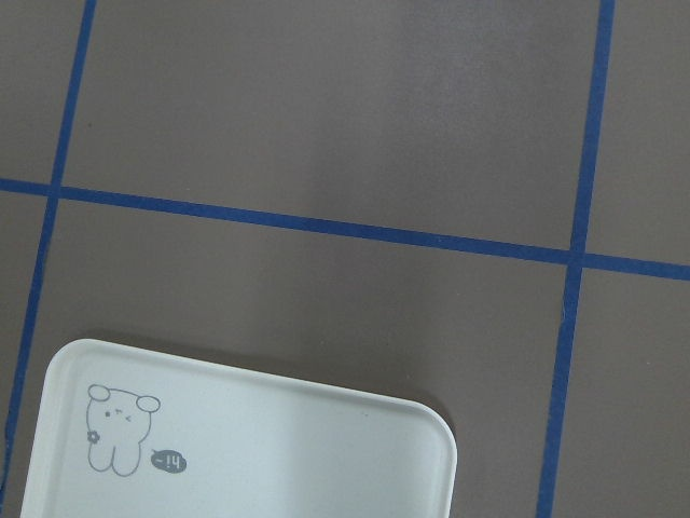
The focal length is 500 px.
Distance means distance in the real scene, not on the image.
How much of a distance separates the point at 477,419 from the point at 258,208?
22.0cm

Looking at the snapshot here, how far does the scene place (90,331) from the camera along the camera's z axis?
1.285 ft

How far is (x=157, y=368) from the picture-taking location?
1.239ft

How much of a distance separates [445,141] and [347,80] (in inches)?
3.46

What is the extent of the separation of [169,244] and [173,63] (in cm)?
14.5

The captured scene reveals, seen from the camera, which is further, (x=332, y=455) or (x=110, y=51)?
(x=110, y=51)

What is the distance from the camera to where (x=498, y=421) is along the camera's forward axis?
34.4 centimetres

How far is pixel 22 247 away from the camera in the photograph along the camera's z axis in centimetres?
40.5

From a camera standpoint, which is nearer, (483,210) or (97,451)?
(483,210)

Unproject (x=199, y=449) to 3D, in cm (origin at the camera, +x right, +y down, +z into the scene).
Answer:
(-10.8, 14.3, 36.9)

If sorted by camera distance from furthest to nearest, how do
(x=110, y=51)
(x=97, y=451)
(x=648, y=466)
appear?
1. (x=110, y=51)
2. (x=97, y=451)
3. (x=648, y=466)

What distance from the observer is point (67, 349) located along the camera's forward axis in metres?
0.38

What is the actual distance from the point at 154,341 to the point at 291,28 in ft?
0.87

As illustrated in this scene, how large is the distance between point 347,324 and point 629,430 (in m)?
0.20

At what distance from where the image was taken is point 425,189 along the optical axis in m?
0.36

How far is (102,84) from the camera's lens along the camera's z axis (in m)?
0.40

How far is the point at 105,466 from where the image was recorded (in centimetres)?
37.9

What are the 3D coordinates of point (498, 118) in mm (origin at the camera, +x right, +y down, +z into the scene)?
(110, -100, 358)

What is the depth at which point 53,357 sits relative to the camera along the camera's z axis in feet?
1.24

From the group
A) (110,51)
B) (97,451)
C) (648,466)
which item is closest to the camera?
(648,466)

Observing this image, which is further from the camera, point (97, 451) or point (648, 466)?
point (97, 451)

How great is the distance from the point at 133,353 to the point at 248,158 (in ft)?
0.57

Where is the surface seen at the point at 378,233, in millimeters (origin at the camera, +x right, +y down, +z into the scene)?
(25, -17, 365)
